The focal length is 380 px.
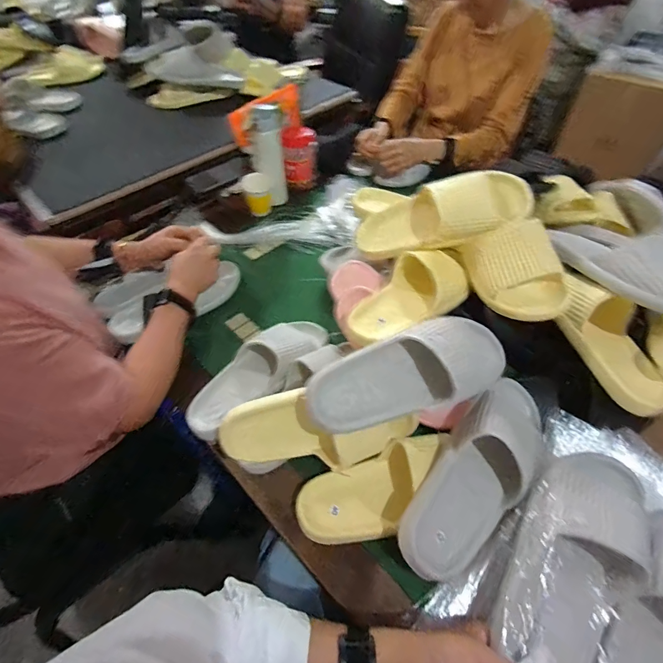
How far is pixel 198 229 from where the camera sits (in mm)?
753

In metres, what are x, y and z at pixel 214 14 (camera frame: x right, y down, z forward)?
(-0.402, -1.087, 1.299)

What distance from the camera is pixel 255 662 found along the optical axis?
1.132 ft

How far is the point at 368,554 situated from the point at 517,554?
0.551ft

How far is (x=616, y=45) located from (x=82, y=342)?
2246mm

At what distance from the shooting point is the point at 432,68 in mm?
1070

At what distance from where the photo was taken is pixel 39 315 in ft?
1.46

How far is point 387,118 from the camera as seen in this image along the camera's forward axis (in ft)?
3.60

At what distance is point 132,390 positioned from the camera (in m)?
0.53

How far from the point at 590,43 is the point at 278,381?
81.11 inches

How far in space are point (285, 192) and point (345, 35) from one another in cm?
98.7

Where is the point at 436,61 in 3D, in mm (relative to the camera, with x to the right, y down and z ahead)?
(293, -750, 1053)

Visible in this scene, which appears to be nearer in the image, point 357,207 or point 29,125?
point 357,207

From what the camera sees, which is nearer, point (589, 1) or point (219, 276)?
point (219, 276)

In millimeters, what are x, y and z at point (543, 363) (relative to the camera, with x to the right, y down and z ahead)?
(299, 45, 535)

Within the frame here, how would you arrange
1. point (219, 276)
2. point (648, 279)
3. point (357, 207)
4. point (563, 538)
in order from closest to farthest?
point (563, 538), point (648, 279), point (357, 207), point (219, 276)

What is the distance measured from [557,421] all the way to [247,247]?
26.84 inches

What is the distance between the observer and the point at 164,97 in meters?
1.06

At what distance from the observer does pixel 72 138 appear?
990mm

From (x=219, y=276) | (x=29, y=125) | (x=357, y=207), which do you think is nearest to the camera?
(x=357, y=207)

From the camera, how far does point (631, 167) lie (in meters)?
1.71

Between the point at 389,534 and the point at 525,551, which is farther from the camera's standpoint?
the point at 389,534

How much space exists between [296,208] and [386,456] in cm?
62.9
